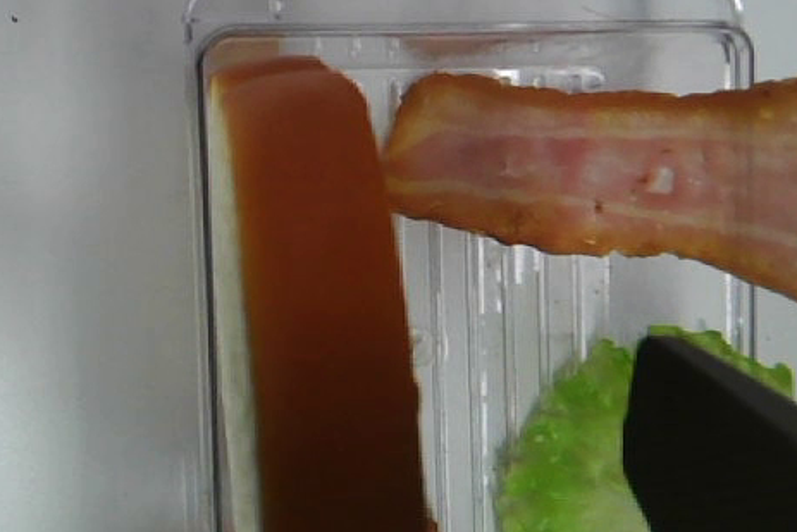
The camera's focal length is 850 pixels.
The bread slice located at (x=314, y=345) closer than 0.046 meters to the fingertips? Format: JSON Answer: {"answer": true}
